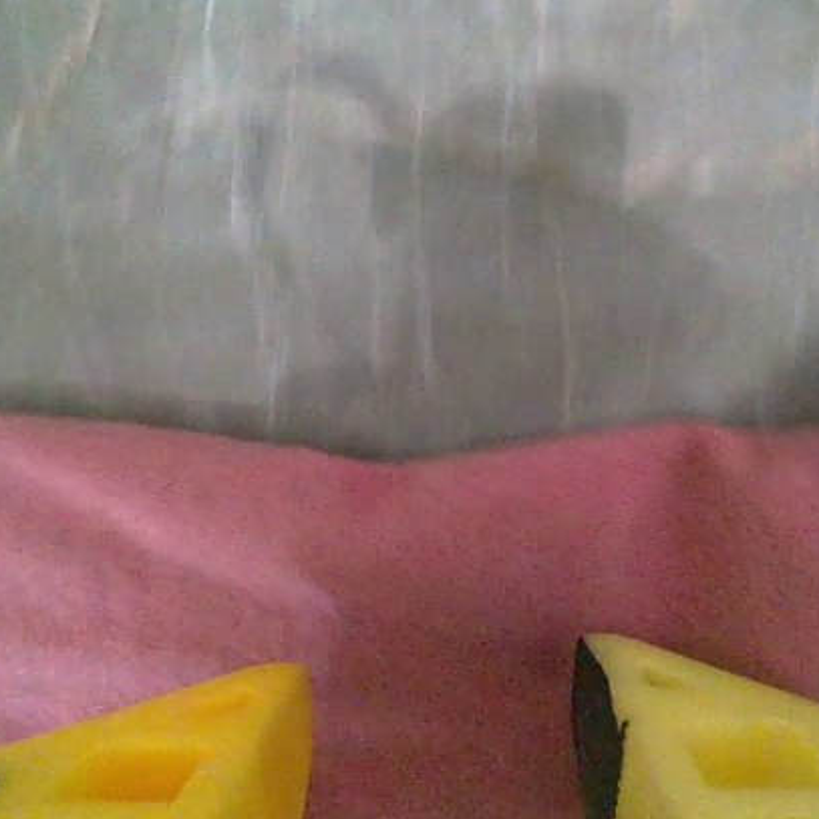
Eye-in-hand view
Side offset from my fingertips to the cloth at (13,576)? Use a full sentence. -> In the left-right direction, the cloth at (13,576) is displaced from the claw by 5.3cm to the left.
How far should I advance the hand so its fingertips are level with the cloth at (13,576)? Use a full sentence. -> The gripper's remaining advance to be level with the cloth at (13,576) is 0.7cm.
